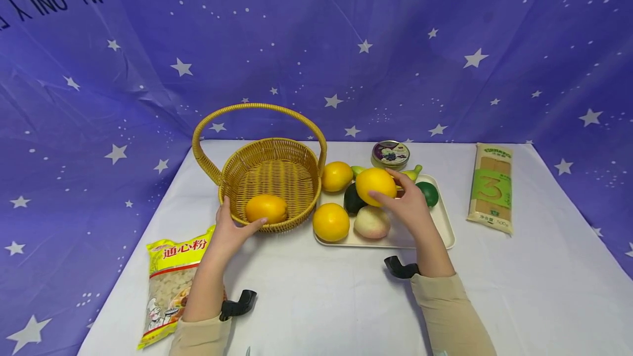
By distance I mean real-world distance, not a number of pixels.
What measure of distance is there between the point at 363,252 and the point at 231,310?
274 millimetres

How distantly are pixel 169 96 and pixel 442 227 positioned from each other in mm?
718

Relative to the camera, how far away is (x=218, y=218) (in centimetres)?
45.0

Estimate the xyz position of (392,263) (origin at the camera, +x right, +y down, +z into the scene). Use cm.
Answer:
(13.6, 17.1, 42.1)

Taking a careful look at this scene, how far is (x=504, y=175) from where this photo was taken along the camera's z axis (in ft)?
1.933

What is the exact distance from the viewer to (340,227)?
18.37 inches

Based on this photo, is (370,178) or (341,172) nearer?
(370,178)

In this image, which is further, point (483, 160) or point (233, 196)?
point (483, 160)

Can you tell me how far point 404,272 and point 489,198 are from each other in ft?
1.030

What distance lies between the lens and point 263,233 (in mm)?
516

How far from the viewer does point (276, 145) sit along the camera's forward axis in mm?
611

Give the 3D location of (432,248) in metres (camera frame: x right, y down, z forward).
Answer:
(0.182, 0.123, 0.367)

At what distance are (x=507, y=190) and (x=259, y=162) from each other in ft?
2.071

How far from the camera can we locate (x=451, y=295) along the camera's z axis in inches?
13.61

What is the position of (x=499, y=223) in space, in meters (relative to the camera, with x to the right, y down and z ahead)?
(0.396, 0.108, 0.506)

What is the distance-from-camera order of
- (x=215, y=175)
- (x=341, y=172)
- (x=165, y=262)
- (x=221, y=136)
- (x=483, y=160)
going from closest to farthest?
1. (x=165, y=262)
2. (x=215, y=175)
3. (x=341, y=172)
4. (x=483, y=160)
5. (x=221, y=136)

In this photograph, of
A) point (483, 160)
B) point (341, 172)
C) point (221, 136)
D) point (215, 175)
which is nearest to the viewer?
point (215, 175)

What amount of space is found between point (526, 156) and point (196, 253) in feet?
2.818

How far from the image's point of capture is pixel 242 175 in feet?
1.993

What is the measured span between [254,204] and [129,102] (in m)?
0.360

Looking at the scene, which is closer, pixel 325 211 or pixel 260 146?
pixel 325 211

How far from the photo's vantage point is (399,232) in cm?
50.3

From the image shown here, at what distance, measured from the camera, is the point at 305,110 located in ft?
2.002
